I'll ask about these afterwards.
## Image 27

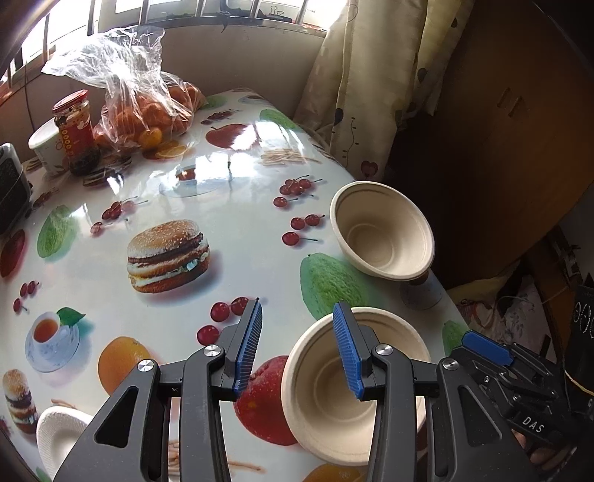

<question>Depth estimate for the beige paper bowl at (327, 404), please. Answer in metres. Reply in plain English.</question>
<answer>About 0.169 m.</answer>
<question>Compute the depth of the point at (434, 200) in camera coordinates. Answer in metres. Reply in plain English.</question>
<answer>It's 0.781 m away.</answer>
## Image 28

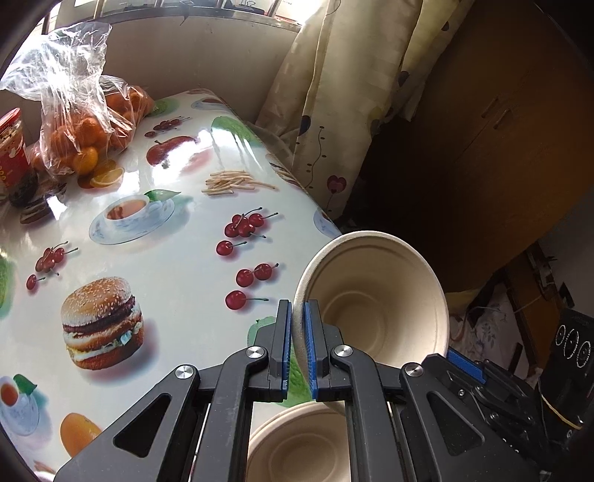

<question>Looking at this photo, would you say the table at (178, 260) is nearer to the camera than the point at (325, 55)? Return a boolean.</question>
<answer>true</answer>
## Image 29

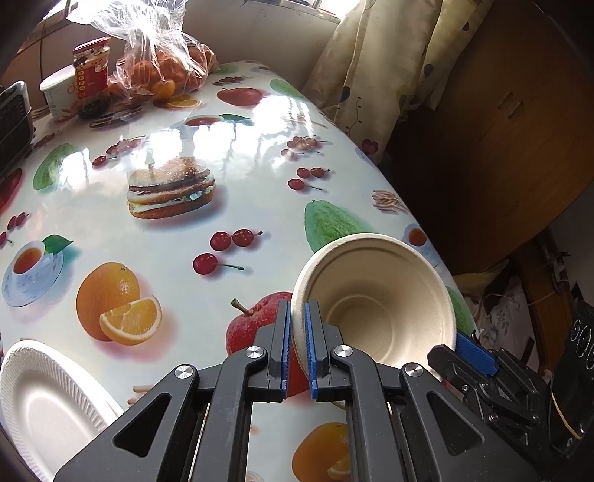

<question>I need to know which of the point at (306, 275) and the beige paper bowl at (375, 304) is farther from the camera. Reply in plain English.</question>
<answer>The beige paper bowl at (375, 304), it's more distant.</answer>
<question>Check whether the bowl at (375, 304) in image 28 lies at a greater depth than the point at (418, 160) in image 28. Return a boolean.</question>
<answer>false</answer>
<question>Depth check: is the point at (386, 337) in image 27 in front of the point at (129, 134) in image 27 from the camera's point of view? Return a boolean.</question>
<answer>true</answer>
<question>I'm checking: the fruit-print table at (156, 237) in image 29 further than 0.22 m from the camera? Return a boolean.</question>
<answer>false</answer>
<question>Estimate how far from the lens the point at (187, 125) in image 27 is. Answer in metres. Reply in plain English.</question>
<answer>Its depth is about 0.321 m.</answer>
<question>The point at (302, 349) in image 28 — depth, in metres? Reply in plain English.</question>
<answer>Around 0.112 m.</answer>
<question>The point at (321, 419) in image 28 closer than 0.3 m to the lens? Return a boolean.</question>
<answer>true</answer>
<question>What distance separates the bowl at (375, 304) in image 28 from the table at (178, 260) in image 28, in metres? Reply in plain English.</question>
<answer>My estimate is 0.189 m.</answer>
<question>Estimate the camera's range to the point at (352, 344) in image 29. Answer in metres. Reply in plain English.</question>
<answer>0.169 m, roughly.</answer>
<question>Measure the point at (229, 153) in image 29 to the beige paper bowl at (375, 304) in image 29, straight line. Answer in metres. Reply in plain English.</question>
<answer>Straight line: 0.228 m.</answer>
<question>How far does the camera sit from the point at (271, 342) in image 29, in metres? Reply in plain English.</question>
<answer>It's 0.089 m away.</answer>
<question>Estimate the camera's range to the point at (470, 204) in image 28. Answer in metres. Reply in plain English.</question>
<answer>Approximately 0.606 m.</answer>
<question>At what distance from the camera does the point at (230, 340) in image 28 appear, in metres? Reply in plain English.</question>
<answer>Depth: 0.187 m.</answer>
